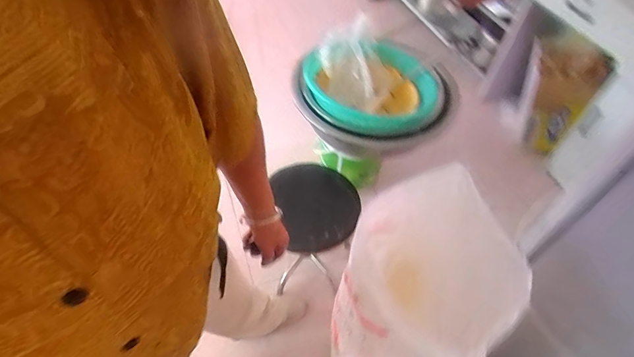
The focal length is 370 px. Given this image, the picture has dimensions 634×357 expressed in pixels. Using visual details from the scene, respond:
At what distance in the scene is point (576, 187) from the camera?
4.643ft

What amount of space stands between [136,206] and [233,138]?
20.1 centimetres

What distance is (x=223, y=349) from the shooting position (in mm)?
1187

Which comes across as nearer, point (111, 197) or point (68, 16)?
point (68, 16)

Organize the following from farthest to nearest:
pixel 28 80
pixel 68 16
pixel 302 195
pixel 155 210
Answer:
pixel 302 195
pixel 155 210
pixel 68 16
pixel 28 80

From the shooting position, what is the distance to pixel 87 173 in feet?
0.668

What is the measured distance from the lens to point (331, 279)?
1306 mm

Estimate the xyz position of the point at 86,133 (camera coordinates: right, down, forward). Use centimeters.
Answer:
(-12.4, -2.4, 19.9)

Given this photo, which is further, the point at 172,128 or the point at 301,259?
the point at 301,259

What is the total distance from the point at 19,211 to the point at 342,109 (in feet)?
3.213

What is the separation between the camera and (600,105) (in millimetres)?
1254

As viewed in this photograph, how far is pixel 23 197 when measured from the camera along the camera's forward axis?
180 millimetres

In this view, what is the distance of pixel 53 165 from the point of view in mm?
188

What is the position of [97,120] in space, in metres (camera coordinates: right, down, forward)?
(-0.122, -0.032, 0.205)

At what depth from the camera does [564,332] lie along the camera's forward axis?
0.769 metres

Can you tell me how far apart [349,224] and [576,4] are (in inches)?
44.27

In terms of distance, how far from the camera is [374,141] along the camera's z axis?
108.2cm

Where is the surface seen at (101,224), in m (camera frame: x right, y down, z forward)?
(-0.128, 0.028, 0.220)

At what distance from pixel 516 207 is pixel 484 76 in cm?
78.1

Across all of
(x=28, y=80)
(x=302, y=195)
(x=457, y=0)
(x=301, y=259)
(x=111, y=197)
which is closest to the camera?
(x=28, y=80)

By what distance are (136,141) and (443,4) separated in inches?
84.14

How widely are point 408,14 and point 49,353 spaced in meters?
2.530

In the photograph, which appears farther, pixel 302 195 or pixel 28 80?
pixel 302 195
